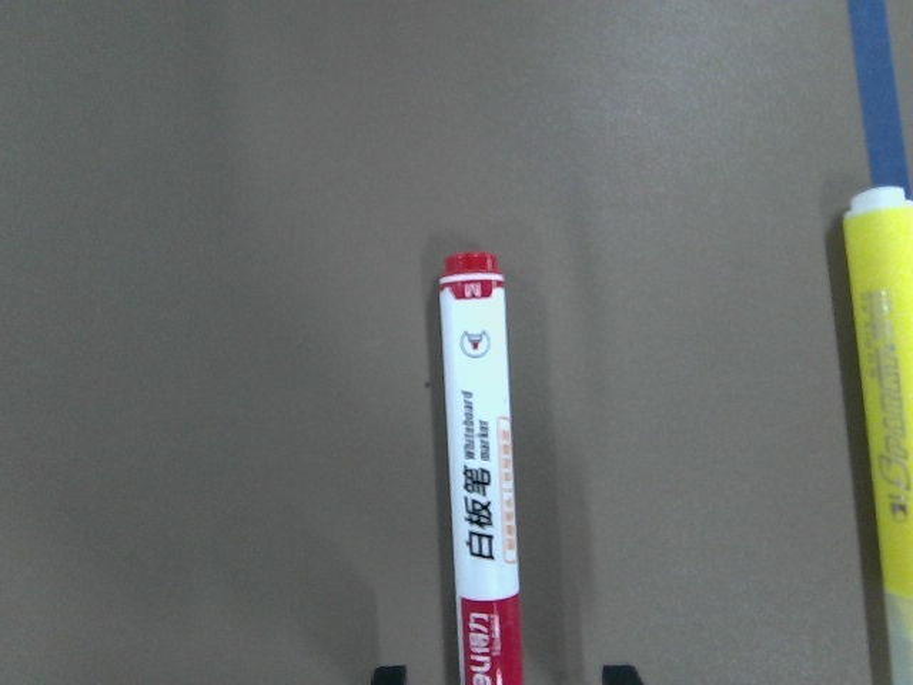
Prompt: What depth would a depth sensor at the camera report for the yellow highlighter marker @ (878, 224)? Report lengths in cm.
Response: 15.6 centimetres

